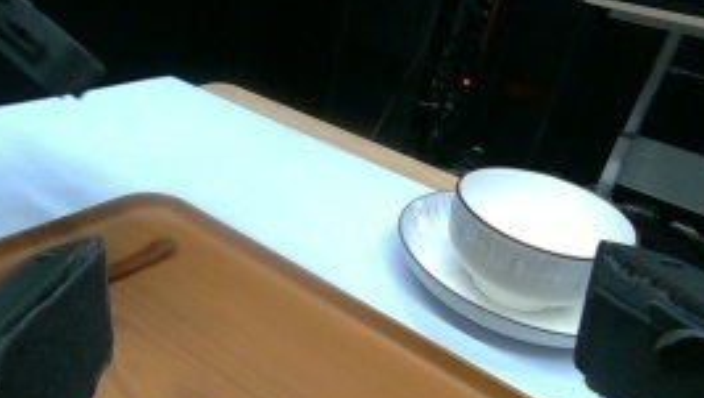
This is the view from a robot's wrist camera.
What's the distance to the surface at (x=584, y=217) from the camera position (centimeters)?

About 41.3 cm from the camera.

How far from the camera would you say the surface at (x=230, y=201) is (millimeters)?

I'd estimate 465 mm.

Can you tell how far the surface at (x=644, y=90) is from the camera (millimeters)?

1644 mm from the camera.

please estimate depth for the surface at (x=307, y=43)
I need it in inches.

Its depth is about 55.0 in.

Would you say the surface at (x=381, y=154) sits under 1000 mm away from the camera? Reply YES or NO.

YES

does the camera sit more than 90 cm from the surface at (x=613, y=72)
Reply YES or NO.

YES

